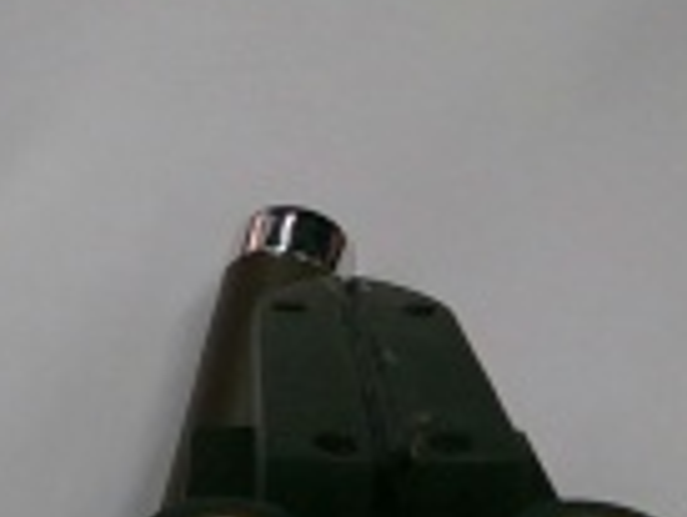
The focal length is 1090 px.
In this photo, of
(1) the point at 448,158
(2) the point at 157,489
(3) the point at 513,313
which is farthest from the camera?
(1) the point at 448,158

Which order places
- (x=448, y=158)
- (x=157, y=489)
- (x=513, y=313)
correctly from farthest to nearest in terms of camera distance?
(x=448, y=158), (x=513, y=313), (x=157, y=489)

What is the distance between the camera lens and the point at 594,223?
19.3 centimetres

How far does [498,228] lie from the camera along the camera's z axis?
191mm

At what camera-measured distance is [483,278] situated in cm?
18.3

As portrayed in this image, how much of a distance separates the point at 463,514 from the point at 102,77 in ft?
0.494

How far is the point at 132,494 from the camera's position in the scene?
0.500 ft

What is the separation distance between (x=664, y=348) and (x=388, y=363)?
0.322 ft

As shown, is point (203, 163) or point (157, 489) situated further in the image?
point (203, 163)

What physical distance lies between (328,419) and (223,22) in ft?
0.499

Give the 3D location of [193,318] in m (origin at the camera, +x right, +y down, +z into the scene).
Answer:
(-0.024, 0.010, 0.174)

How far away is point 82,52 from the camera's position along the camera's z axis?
212 mm

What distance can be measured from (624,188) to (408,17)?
0.190 feet

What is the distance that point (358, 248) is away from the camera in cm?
18.5

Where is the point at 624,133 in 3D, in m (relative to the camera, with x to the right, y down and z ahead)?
(0.051, -0.023, 0.208)

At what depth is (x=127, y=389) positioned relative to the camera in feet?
0.537

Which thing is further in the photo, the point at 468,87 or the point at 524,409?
the point at 468,87

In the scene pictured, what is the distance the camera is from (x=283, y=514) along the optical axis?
0.071 metres

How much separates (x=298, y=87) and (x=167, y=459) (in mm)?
83

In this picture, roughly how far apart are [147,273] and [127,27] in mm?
63

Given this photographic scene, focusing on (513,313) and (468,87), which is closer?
(513,313)

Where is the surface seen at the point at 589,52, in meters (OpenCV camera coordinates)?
(0.048, -0.040, 0.222)

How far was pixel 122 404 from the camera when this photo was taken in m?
0.162
